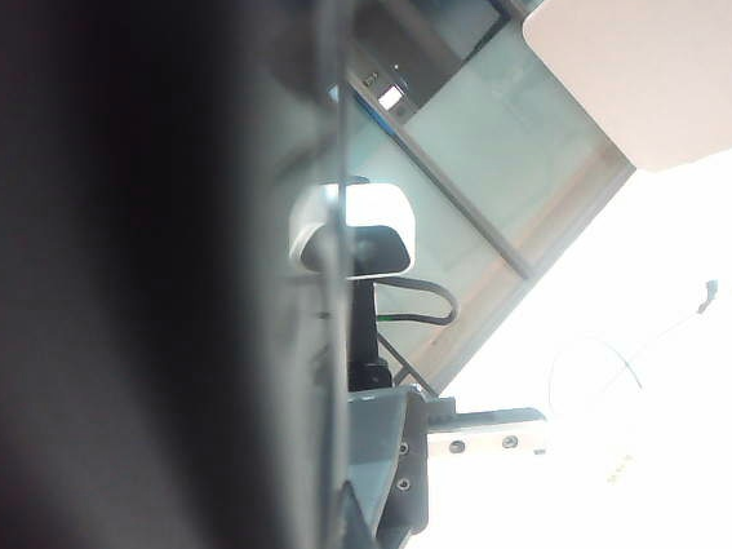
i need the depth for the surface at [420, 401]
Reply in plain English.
0.21 meters or so.
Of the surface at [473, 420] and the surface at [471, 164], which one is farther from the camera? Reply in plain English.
Looks like the surface at [471, 164].
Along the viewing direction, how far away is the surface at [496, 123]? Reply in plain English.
2.43 meters or so.
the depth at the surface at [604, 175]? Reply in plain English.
The surface at [604, 175] sits about 2.54 meters away.
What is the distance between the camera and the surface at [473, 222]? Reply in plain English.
Roughly 2.39 meters from the viewpoint.
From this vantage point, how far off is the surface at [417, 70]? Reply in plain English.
Looks like 2.32 meters.
